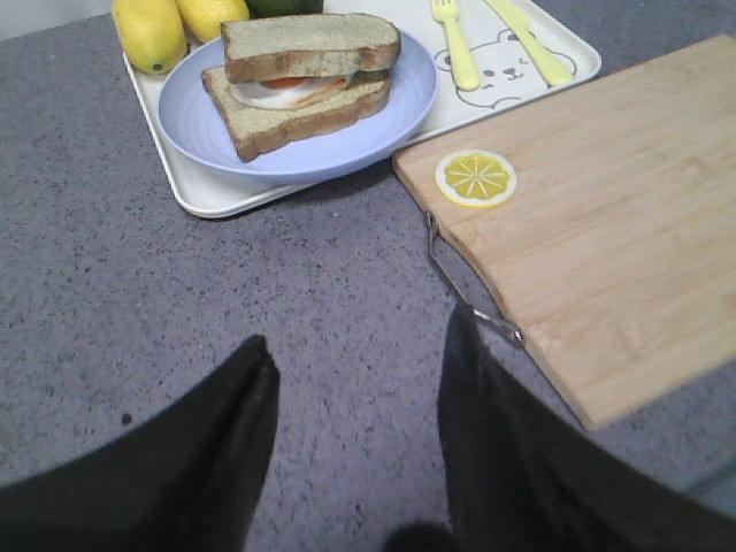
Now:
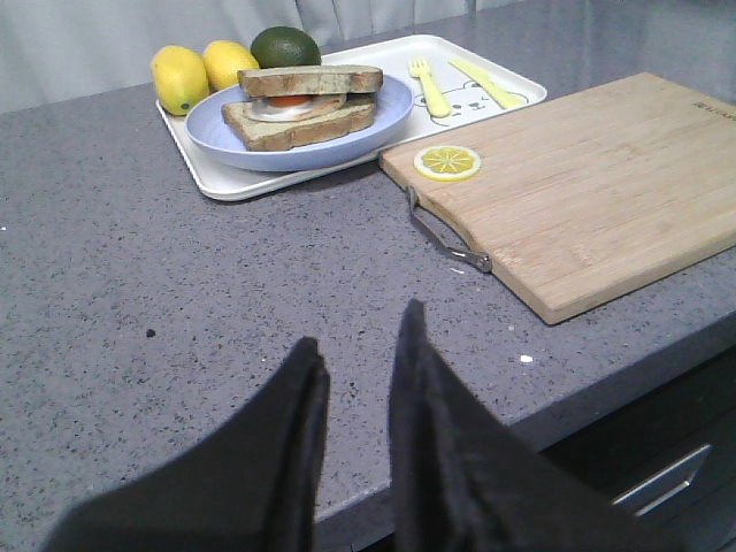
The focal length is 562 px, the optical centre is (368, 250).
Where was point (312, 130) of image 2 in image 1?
[312, 123]
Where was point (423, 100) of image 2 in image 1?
[448, 60]
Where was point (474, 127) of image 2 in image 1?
[509, 116]
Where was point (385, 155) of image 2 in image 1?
[400, 160]
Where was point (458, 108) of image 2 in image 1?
[490, 76]
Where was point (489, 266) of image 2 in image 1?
[521, 343]
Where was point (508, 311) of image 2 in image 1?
hidden
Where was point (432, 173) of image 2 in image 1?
[458, 196]
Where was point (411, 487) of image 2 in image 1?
on the gripper
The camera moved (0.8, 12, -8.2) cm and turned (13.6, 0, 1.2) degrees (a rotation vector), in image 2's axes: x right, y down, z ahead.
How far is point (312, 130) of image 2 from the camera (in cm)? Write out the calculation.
In image 1: (312, 123)
Lens distortion: small
Corrected for the turn = (312, 123) rotated by (-13.6, 0, -1.2) degrees = (312, 260)
Disparity in y = 260 − 130 = 130 px
Pixels from centre = 260 − 250 = 10 px
Depth = (focal length × move down − pixels from centre × move ahead) ÷ disparity = (562 × 12 − 10 × (-8.2)) ÷ 130 = (6744 − (-82)) ÷ 130 = 6826 ÷ 130 = 52.5 cm
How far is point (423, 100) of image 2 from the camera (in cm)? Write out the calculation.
In image 1: (448, 60)
Lens distortion: small
Corrected for the turn = (448, 60) rotated by (-13.6, 0, -1.2) degrees = (442, 199)
Disparity in y = 199 − 100 = 99 px
Pixels from centre = 199 − 250 = -51 px
Depth = (focal length × move down − pixels from centre × move ahead) ÷ disparity = (562 × 12 − (-51) × (-8.2)) ÷ 99 = (6744 − 418.2) ÷ 99 = 6325.8 ÷ 99 = 63.9 cm
